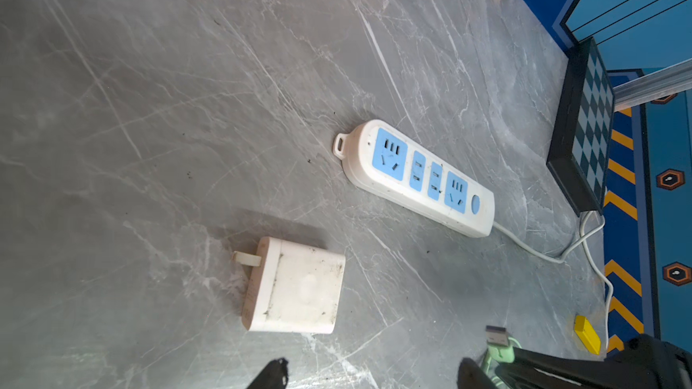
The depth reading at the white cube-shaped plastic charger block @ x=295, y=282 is 171 millimetres.
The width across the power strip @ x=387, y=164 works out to 58 millimetres.
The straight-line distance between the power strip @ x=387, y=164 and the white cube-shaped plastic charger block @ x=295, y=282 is 115 millimetres.
